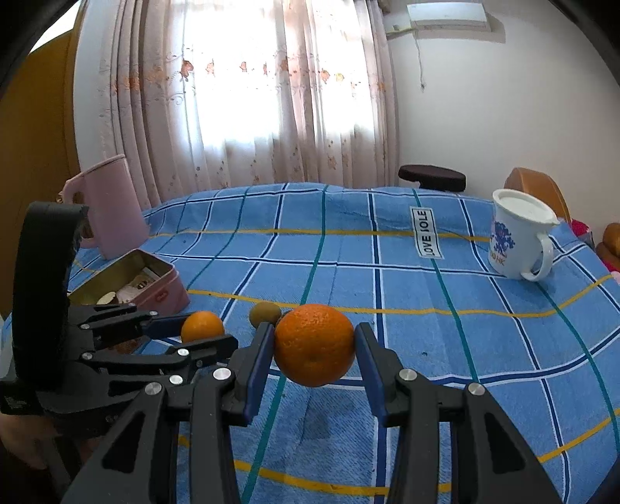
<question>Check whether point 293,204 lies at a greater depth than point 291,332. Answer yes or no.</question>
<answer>yes</answer>
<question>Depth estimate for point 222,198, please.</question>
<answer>Looks like 43.8 cm.</answer>
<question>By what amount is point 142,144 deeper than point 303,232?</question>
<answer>Point 142,144 sits 38.5 cm further back.</answer>
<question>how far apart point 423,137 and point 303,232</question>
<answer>Straight line: 231.8 cm.</answer>
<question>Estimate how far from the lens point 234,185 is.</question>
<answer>Around 122.7 cm.</answer>
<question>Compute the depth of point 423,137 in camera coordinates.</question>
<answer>Close to 195.7 cm.</answer>
